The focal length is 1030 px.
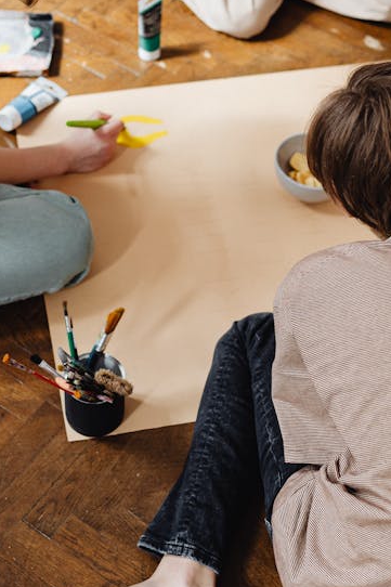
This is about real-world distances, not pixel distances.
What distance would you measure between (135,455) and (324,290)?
48 centimetres

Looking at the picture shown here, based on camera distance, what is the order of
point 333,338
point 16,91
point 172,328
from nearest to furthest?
point 333,338 → point 172,328 → point 16,91

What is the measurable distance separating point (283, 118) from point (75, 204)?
1.45ft

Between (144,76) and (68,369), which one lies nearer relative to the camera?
(68,369)

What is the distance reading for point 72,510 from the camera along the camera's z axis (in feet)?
4.37

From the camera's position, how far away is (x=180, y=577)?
123 cm

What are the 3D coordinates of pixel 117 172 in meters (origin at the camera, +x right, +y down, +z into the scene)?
(-0.13, -0.20, 1.67)

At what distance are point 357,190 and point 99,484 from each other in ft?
1.77

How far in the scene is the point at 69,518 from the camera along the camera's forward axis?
4.35ft

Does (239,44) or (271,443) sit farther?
(239,44)

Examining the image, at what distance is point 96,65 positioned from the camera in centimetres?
183

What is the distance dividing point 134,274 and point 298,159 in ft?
1.05

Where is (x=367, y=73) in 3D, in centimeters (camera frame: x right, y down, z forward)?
(18, -23, 107)

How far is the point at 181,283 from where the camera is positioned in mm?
1535

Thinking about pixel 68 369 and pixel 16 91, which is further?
pixel 16 91

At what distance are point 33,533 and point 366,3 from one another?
3.75 ft

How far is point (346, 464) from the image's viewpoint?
1.06 meters

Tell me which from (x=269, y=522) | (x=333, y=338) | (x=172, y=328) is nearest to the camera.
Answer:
(x=333, y=338)

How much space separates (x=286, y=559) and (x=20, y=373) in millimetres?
509

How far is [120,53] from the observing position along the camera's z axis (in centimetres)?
185

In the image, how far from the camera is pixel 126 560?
130 centimetres

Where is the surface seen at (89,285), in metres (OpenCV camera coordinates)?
(-0.16, -0.01, 1.52)

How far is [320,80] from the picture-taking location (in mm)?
1821
